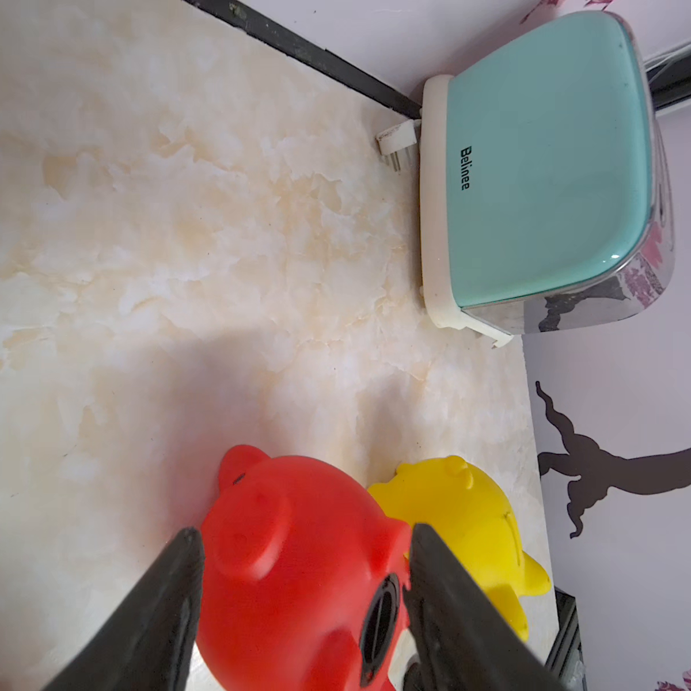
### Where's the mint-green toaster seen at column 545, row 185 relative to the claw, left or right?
Right.

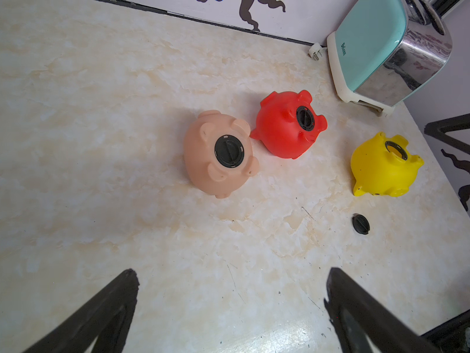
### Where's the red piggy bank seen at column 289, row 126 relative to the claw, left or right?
Right.

